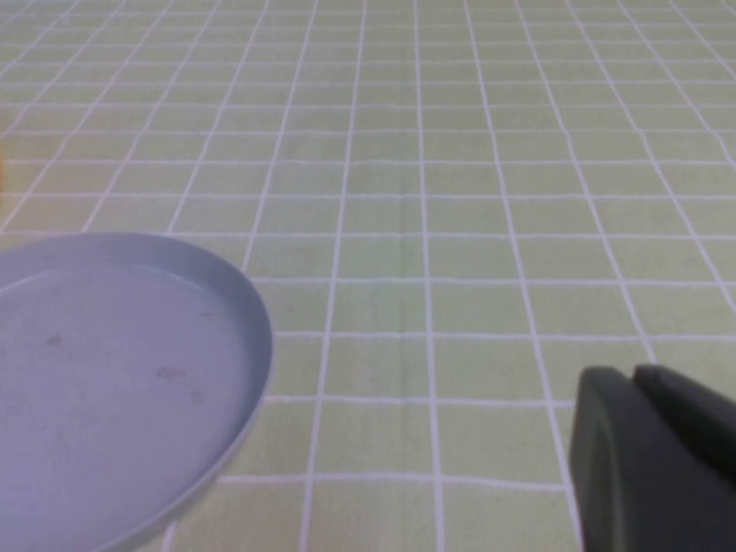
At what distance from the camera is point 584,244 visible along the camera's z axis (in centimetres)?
38.8

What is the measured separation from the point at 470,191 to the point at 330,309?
14.0cm

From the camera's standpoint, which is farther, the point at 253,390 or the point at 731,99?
the point at 731,99

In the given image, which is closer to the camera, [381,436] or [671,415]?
[671,415]

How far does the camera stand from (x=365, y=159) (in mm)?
470

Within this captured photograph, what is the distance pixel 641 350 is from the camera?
32.3 cm

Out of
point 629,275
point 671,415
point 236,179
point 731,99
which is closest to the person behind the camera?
point 671,415

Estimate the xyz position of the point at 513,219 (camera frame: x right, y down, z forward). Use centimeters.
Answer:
(8.7, -4.2, 41.0)

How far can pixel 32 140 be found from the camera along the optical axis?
1.622ft

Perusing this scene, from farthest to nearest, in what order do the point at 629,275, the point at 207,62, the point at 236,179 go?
1. the point at 207,62
2. the point at 236,179
3. the point at 629,275

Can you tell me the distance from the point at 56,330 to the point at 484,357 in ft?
0.665

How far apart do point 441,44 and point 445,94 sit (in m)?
0.111

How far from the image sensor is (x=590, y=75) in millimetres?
572

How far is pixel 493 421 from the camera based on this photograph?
0.291 meters

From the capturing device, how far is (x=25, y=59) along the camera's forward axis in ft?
2.022

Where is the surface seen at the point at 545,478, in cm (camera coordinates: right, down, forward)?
(6.9, 7.2, 26.9)

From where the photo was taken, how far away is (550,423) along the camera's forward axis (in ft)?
0.949

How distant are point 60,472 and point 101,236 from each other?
139 mm

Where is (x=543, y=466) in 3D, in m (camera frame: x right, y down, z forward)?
(0.069, 0.068, 0.273)

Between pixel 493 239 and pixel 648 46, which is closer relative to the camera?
pixel 493 239

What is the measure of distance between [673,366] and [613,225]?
0.370 feet

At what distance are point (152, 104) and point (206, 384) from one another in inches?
12.39

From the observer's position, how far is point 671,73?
57.3 centimetres
